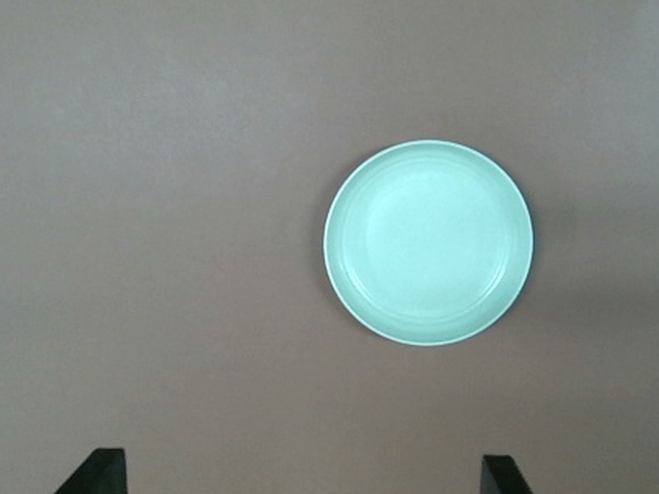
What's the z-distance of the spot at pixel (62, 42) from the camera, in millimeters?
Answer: about 602 mm
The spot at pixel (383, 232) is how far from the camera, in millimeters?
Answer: about 603 mm
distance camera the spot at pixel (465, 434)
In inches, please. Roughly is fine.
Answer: about 25 in
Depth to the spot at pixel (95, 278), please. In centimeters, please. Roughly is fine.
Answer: about 64 cm
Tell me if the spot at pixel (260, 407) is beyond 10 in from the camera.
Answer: yes
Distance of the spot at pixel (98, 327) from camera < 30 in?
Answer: yes
